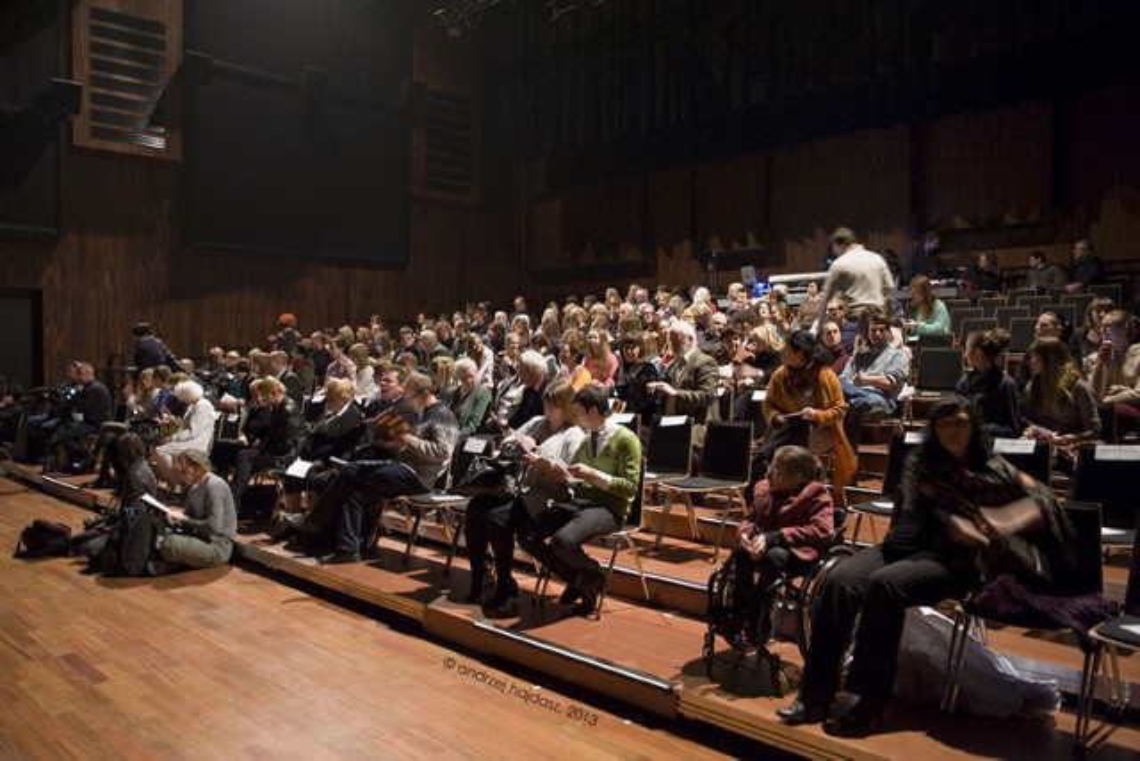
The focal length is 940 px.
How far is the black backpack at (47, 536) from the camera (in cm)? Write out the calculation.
Endpoints: (18, 539), (71, 539)
Real size: about 34.4 cm
Size in the image = 71 - 18 = 53 px
Distance from the camera = focal length * real size / size in the image = 940 * 34.4 / 53 = 610.1 cm
